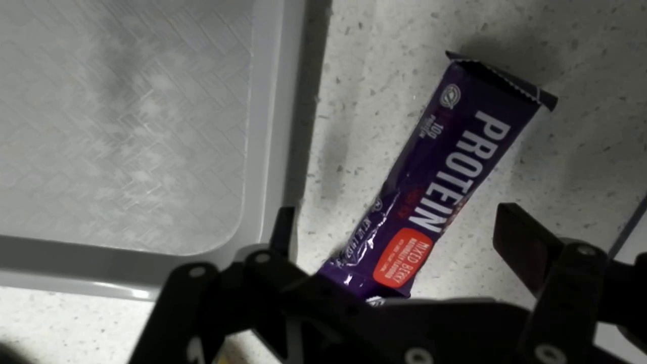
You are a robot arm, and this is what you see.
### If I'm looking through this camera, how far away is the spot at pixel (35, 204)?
18.4 centimeters.

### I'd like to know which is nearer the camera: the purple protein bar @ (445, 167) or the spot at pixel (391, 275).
The purple protein bar @ (445, 167).

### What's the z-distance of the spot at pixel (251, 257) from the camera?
11.2 centimeters.

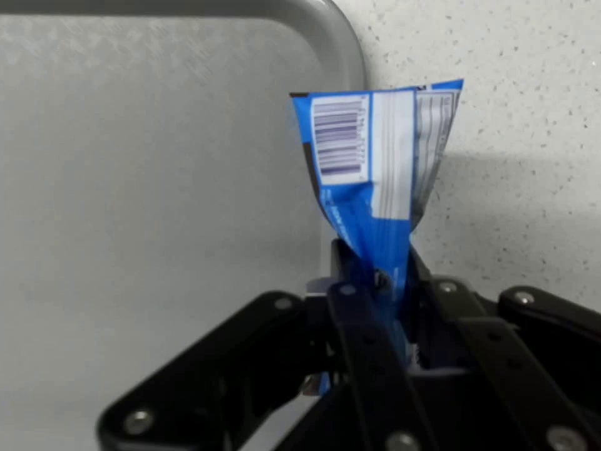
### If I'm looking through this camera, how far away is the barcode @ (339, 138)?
14.1 centimeters.

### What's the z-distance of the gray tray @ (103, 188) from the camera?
26.7 centimeters.

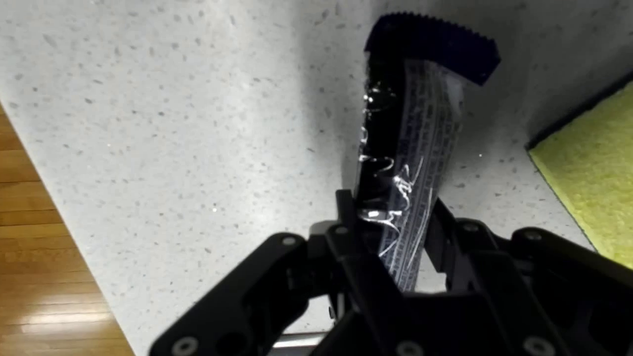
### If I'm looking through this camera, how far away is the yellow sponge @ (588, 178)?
15.2 centimeters.

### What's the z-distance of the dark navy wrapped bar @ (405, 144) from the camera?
13.7 centimeters.

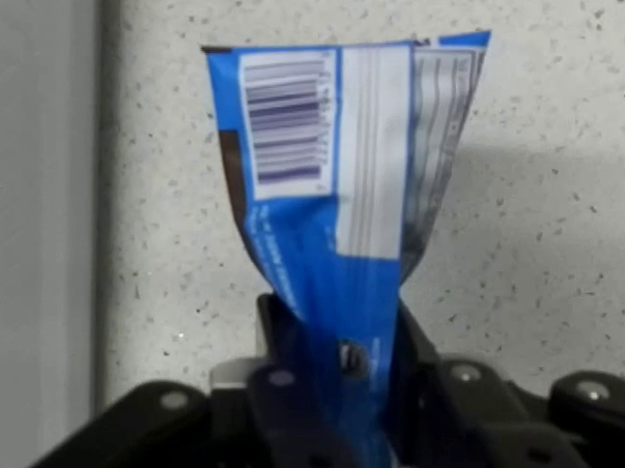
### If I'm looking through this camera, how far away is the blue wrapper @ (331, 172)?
14.2 centimeters.

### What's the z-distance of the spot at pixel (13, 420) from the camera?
27.2 centimeters.

